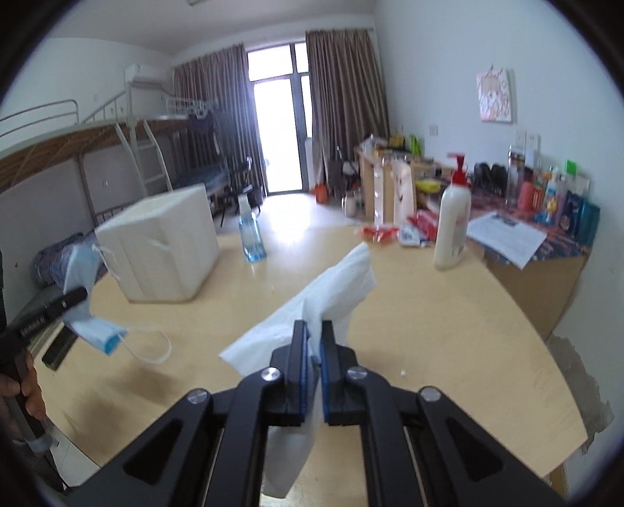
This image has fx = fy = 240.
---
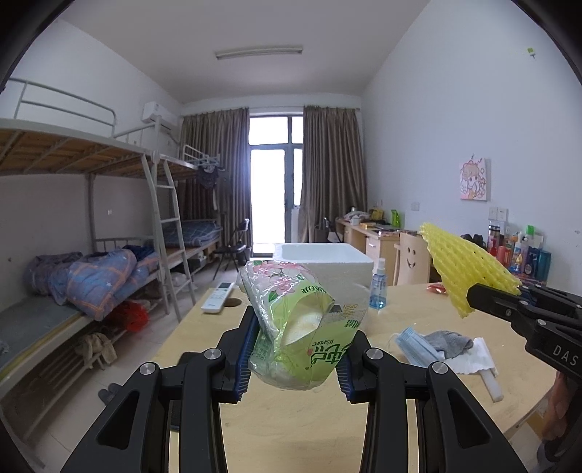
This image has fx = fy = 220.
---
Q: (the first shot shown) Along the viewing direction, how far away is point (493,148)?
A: 0.89m.
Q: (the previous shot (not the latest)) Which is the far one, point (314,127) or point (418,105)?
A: Point (314,127).
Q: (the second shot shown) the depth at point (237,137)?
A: 3.43m.
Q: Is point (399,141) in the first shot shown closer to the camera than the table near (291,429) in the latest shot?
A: No.
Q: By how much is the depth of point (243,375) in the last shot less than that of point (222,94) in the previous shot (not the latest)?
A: 2.73m.
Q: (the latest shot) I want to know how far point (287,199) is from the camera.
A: 3.84m.
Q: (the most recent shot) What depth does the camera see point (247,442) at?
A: 0.19m.
